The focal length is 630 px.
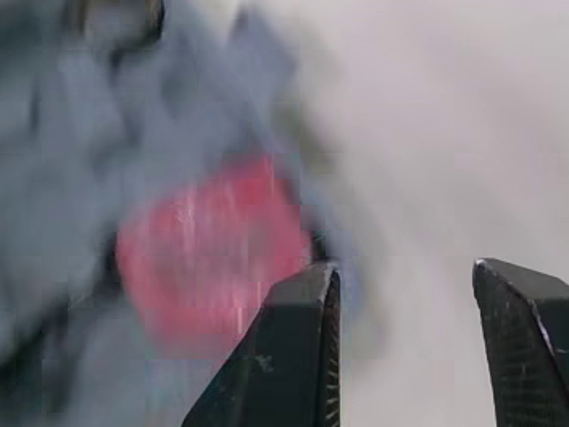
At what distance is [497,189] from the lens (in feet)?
0.71

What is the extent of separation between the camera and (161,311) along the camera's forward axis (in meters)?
0.19

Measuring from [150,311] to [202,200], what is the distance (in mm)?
41

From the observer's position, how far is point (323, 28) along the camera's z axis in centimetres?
27.1

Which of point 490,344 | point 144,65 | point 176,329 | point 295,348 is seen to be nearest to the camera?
point 295,348

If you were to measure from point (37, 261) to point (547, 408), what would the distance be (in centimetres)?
18.7

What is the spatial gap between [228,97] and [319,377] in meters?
0.18

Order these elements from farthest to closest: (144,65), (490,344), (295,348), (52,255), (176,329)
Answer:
(144,65) → (52,255) → (176,329) → (490,344) → (295,348)

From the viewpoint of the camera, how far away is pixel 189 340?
0.605ft

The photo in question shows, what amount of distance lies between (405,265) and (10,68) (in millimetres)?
182

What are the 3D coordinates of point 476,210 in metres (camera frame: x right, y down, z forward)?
(0.066, -0.001, 0.213)

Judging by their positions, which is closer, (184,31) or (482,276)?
(482,276)

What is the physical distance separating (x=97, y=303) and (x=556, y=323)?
6.49 inches

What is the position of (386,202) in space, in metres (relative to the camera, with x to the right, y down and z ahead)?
(0.036, -0.004, 0.220)

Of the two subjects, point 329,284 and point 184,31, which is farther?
point 184,31

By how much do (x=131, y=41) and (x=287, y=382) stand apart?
0.23m

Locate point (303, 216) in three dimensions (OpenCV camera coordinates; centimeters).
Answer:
(0.7, 0.1, 20.6)

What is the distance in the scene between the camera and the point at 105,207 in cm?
22.4

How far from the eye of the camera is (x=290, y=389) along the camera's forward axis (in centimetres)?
6.5

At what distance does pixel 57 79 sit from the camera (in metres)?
0.26

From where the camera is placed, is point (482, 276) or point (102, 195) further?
point (102, 195)

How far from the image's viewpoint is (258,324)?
0.07 metres

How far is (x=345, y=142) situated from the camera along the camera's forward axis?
23.6 cm
